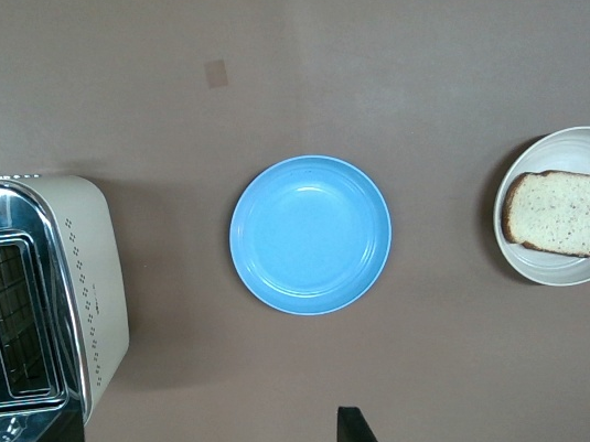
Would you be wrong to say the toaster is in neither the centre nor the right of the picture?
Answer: no
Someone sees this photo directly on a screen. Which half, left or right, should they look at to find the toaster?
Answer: left
